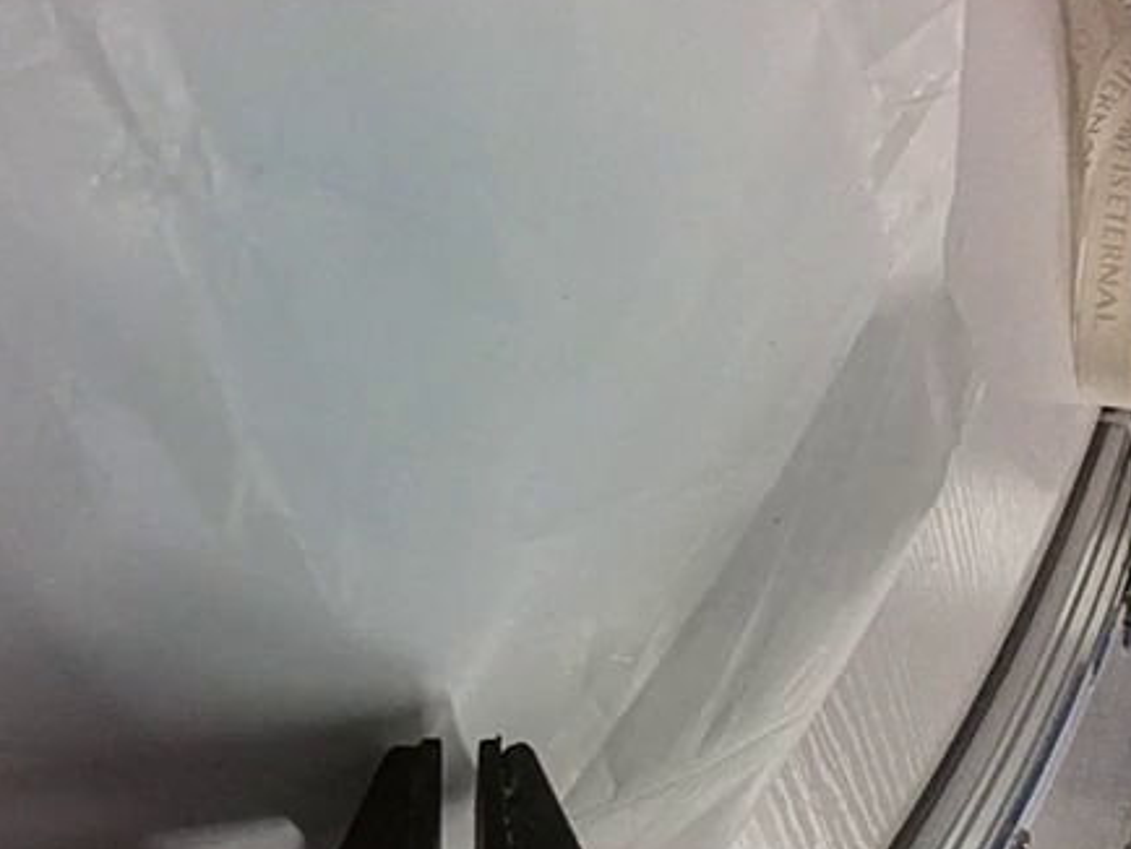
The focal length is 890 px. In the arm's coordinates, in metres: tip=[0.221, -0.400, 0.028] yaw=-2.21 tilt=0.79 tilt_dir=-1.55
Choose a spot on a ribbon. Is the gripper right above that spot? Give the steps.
Ribbon: pixel (1106, 108)
Going straight down, the gripper lands at: (372, 713)
Error right in the image ≈ 0.310 m
Error up in the image ≈ 0.138 m
Image right, in the arm's axes = (cos(yaw), sin(yaw)) = (cos(-2.21), sin(-2.21)) = (-0.597, -0.803)
Image up, in the arm's axes = (-sin(yaw), cos(yaw)) = (0.803, -0.597)
Move = error right × image right + error up × image up = 0.310 × (-0.597, -0.803) + 0.138 × (0.803, -0.597) = (-0.074, -0.331) m
Goal = tip + move = (0.221, -0.400) + (-0.074, -0.331) = (0.147, -0.731) m
Distance to move = √((-0.074)² + (-0.331)²) = 0.339 m
Lined up (within 0.02 m)? 0.339 ≥ 0.02, so no
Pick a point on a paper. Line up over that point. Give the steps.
Paper: pixel (441, 238)
Going straight down, the gripper lands at: (372, 713)
Error right in the image ≈ 0.010 m
Error up in the image ≈ 0.064 m
Image right, in the arm's axes = (cos(yaw), sin(yaw)) = (cos(-2.21), sin(-2.21)) = (-0.597, -0.803)
Image up, in the arm's axes = (-sin(yaw), cos(yaw)) = (0.803, -0.597)
Move = error right × image right + error up × image up = 0.010 × (-0.597, -0.803) + 0.064 × (0.803, -0.597) = (0.045, -0.046) m
Goal = tip + move = (0.221, -0.400) + (0.045, -0.046) = (0.266, -0.446) m
Distance to move = √(0.045² + (-0.046)²) = 0.064 m
Lined up before moving (within 0.02 m)? 0.064 ≥ 0.02, so no
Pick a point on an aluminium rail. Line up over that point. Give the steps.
Aluminium rail: pixel (1038, 628)
Going straight down, the gripper lands at: (372, 713)
Error right in the image ≈ 0.263 m
Error up in the image ≈ -0.056 m (measured parallel to the ground, though from here the point appears above the landing spot)
Image right, in the arm's axes = (cos(yaw), sin(yaw)) = (cos(-2.21), sin(-2.21)) = (-0.597, -0.803)
Image up, in the arm's axes = (-sin(yaw), cos(yaw)) = (0.803, -0.597)
Move = error right × image right + error up × image up = 0.263 × (-0.597, -0.803) + (-0.056) × (0.803, -0.597) = (-0.202, -0.178) m
Goal = tip + move = (0.221, -0.400) + (-0.202, -0.178) = (0.019, -0.578) m
Distance to move = √((-0.202)² + (-0.178)²) = 0.269 m
Lined up before moving (within 0.02 m)? 0.269 ≥ 0.02, so no
